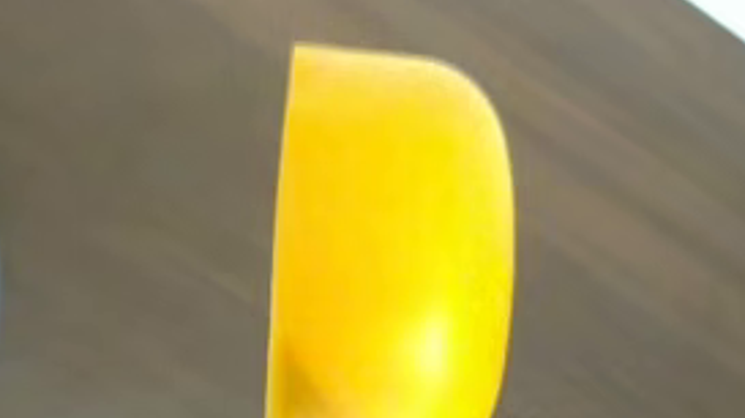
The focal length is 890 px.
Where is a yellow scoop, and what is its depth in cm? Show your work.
Position in the image: (394, 187)
Edge pixels: (274, 297), (508, 310)
Apparent size = sqrt((508 - 274)^2 + (310 - 297)^2) = 234 px
Physical size ≈ 2.9 cm
Depth = focal length * physical size / apparent size = 890 * 2.9 / 234 = 11.0 cm
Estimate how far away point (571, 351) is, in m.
0.37
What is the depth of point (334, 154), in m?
0.11
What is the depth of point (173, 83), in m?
0.36
